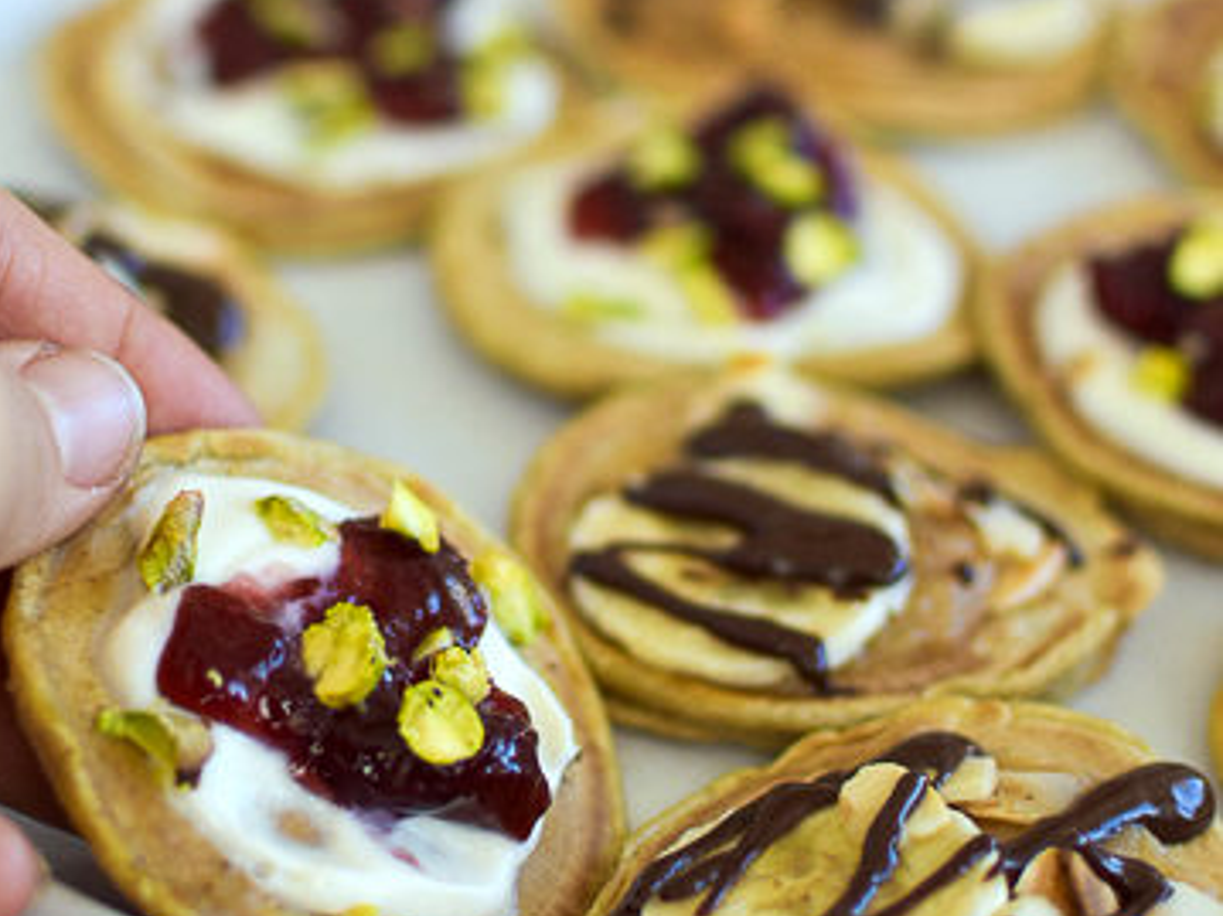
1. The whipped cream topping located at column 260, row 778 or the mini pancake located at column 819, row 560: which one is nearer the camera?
whipped cream topping
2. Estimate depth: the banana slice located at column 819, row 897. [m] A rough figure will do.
0.35
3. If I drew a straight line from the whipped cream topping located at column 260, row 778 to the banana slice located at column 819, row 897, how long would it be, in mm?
52
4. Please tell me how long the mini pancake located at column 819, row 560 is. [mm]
69
